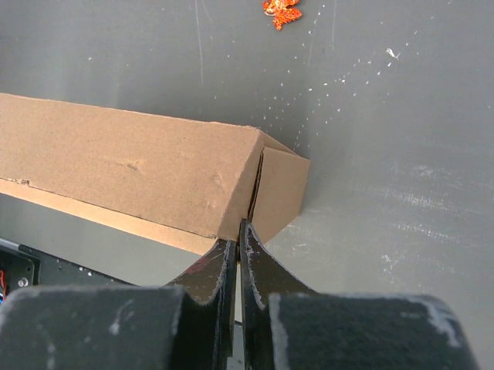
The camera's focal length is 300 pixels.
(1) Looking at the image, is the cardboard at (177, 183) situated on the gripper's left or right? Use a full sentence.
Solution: With the gripper as reference, the cardboard sits to the left.
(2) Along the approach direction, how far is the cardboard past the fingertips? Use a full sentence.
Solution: In the gripper's forward direction, the gap from the tips to the cardboard measures 2.2 centimeters.
